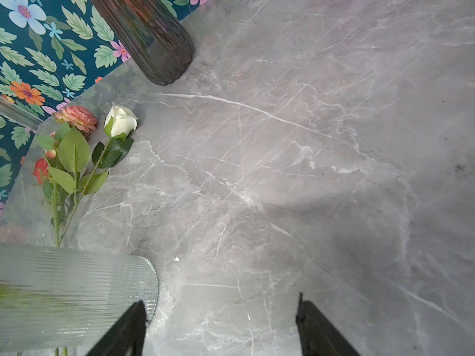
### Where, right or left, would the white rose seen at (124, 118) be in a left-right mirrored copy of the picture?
right

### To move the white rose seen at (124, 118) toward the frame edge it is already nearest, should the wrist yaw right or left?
right

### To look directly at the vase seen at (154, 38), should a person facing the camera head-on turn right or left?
right

